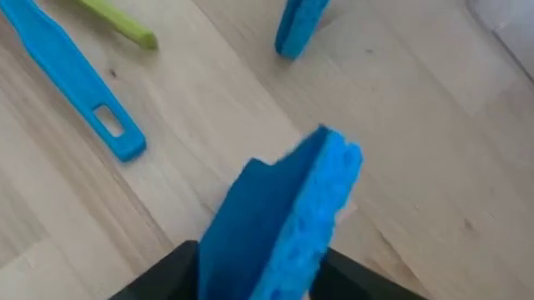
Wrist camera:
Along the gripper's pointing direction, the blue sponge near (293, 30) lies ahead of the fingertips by 10.2 cm.
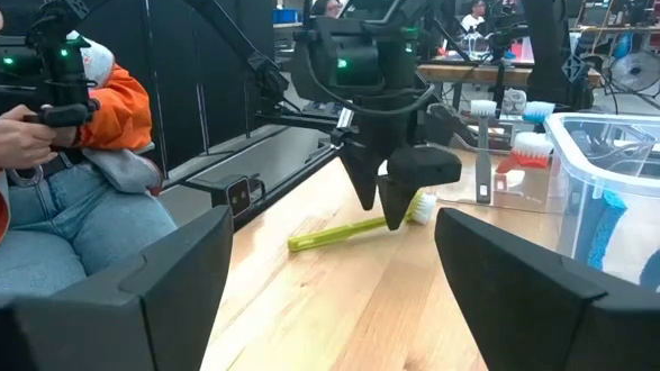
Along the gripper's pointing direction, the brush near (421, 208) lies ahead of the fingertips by 31.7 cm.
